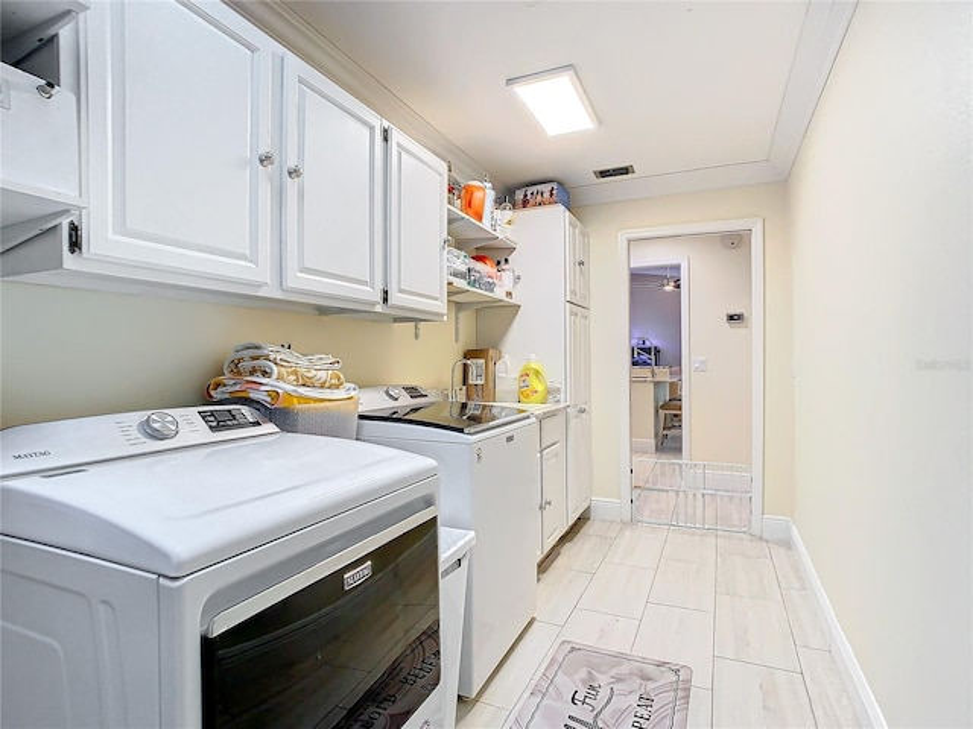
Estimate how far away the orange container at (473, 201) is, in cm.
280.5
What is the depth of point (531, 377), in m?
3.164
